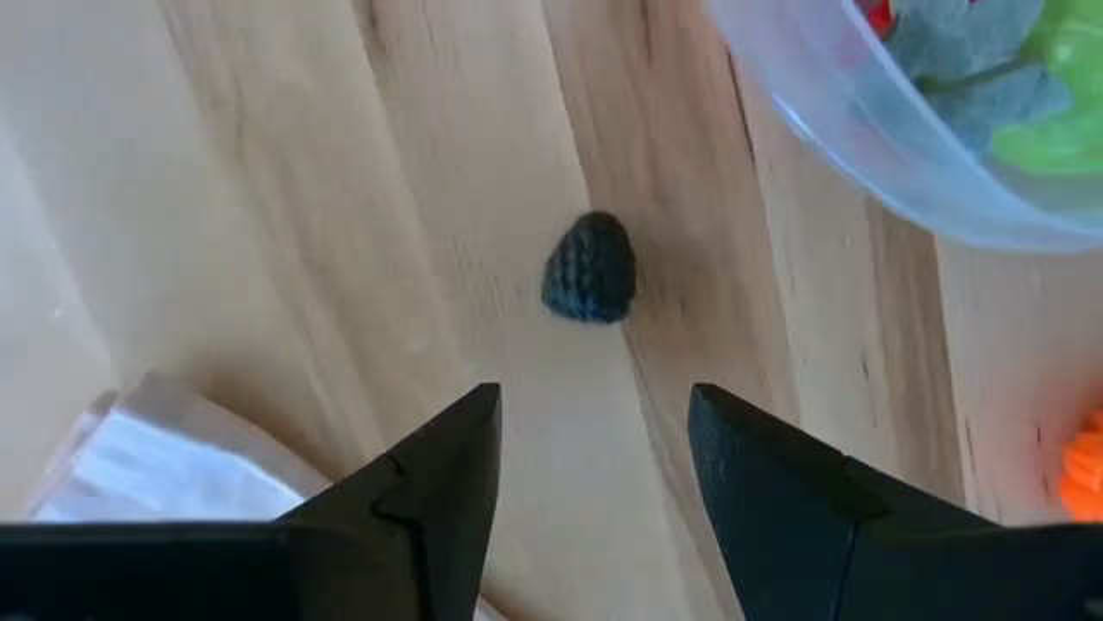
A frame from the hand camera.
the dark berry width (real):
2.2 cm
